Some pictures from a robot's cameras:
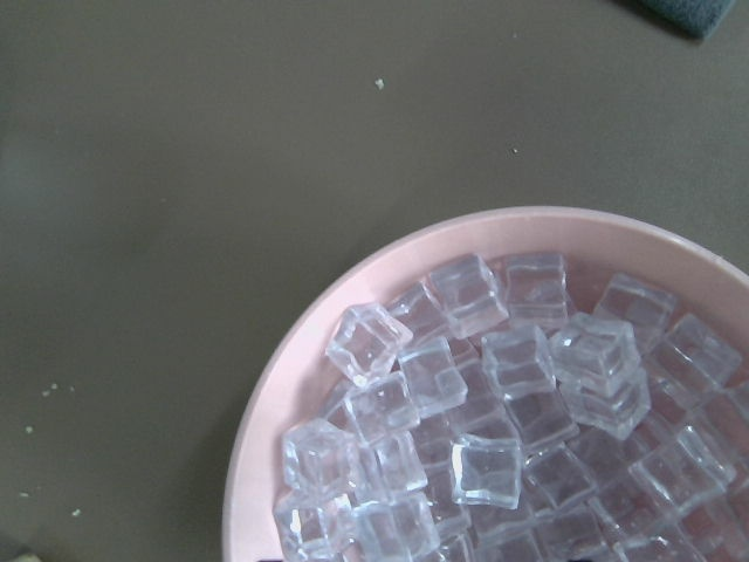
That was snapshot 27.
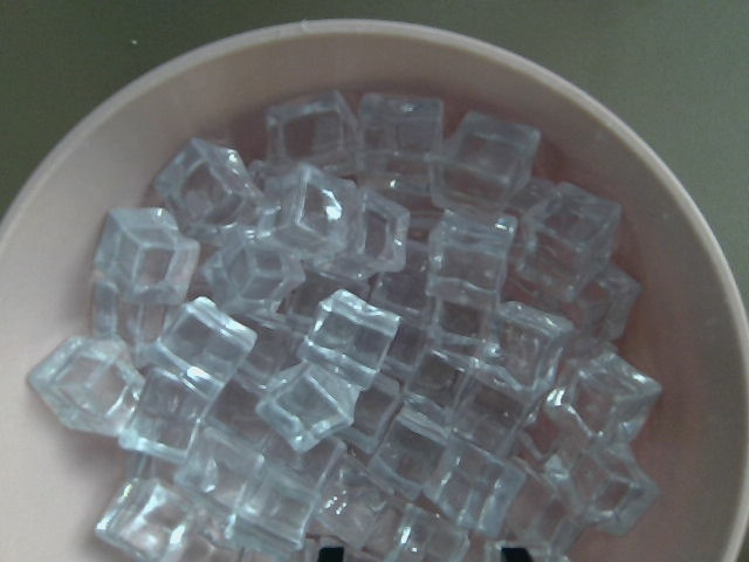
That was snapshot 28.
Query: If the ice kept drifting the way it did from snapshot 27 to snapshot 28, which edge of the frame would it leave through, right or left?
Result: left
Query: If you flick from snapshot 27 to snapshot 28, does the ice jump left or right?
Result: left
